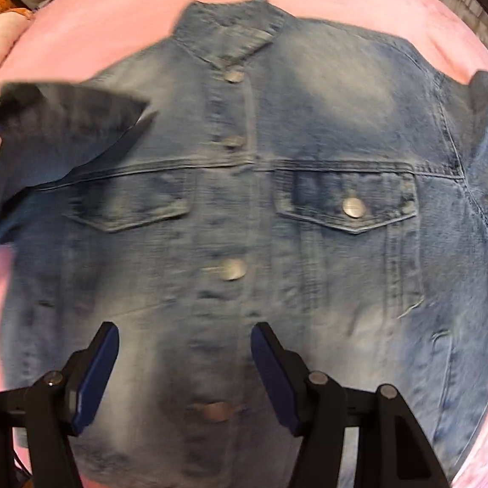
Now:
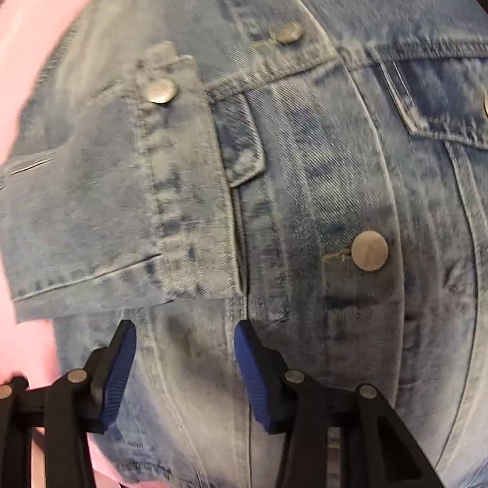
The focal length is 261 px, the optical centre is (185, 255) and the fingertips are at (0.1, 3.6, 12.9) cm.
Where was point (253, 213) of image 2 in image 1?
[171, 236]
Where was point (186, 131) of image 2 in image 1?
[147, 179]
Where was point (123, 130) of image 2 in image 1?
[109, 167]
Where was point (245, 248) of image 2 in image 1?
[159, 255]
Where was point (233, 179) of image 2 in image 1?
[163, 214]
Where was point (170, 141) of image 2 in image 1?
[137, 182]
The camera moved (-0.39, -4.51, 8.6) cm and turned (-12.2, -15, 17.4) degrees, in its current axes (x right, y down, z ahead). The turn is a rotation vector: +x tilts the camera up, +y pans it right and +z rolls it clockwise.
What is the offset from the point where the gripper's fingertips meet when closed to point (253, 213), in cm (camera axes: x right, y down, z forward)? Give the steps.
Match in image 1: (171, 236)
Lens distortion: small
Corrected for the turn = (171, 236) rotated by (12.2, 15, -17.4) degrees = (226, 173)
Disparity in y = 173 - 213 = -40 px
Pixels from centre = 173 - 255 = -82 px
Depth = (focal length * move down - pixels from centre * move ahead) / disparity = (261 * (-4.51) - (-82) * 8.6) / (-40) = (-1177.11 - (-705.2)) / (-40) = -471.91 / (-40) = 11.8 cm
Right of the camera = (x - centre x) * depth / focal length = (253 - 185) * 11.8 / 261 = 3.1 cm
Down from the camera = (y - centre y) * depth / focal length = (213 - 255) * 11.8 / 261 = -1.9 cm
From the fingertips = (right, down, depth) - fingertips = (3.1, -1.9, 11.8) - (0.1, 3.6, 12.9) = (3.0, -5.5, -1.1) cm
Would the fingertips close on that exact spot? no
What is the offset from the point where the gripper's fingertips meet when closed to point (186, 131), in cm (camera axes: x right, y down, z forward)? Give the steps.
Match in image 1: (147, 179)
Lens distortion: too large to triangulate
Estimated depth: about 12.1 cm
Right of the camera: about 0.0 cm
Down from the camera: about -6.2 cm
From the fingertips = (right, down, depth) - fingertips = (0.0, -6.2, 12.1) - (0.1, 3.6, 12.9) = (-0.1, -9.8, -0.8) cm
Would the fingertips close on that exact spot? no
